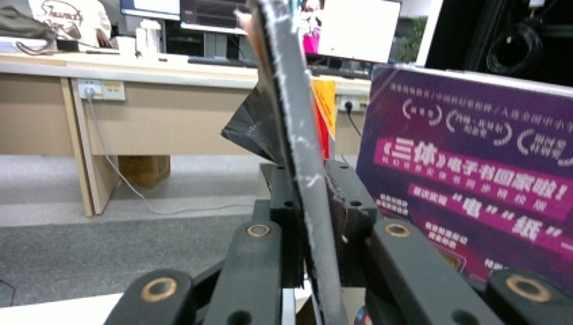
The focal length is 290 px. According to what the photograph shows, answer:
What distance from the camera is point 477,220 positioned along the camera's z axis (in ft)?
0.658

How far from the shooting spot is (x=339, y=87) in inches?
58.20

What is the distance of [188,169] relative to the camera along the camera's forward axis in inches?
78.45

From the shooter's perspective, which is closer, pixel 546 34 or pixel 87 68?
pixel 546 34

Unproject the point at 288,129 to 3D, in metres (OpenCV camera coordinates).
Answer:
(0.001, -0.007, 0.060)

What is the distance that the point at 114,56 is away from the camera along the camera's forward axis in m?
1.342

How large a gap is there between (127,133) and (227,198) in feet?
2.161

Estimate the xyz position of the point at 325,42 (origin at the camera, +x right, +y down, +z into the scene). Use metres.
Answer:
(0.237, -0.711, 1.733)

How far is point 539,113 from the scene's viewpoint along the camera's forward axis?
6.56 inches

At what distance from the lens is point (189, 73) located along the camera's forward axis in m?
1.273

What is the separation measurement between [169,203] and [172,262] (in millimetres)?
448

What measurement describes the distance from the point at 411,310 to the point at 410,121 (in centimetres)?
20.1

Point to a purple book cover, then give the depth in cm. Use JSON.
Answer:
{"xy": [473, 183], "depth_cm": 20.1}

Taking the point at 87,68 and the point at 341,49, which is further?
the point at 341,49

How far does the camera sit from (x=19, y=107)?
45.46 inches

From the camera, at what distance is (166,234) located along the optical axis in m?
1.375

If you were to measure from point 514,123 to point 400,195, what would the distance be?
99 millimetres

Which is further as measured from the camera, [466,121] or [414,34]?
[414,34]
